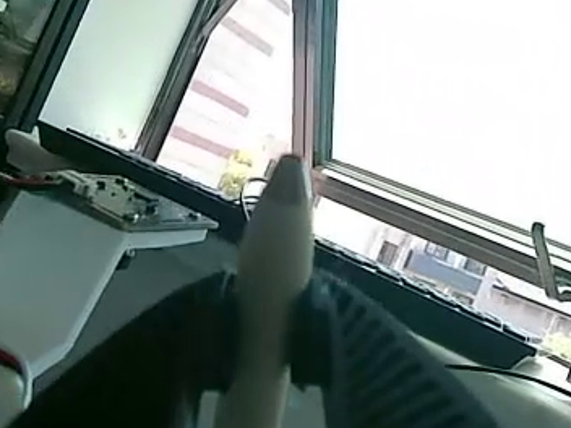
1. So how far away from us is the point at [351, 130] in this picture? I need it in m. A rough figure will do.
approximately 0.93m
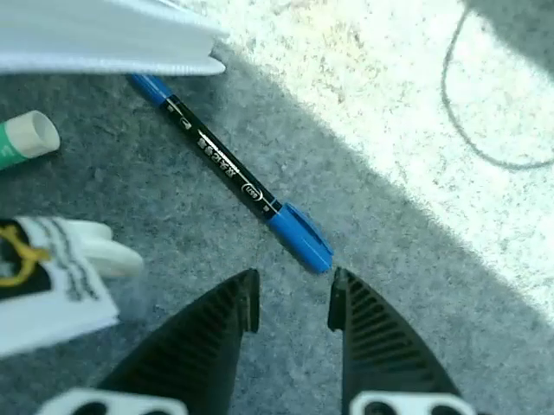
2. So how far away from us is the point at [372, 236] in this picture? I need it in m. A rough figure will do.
approximately 0.21m
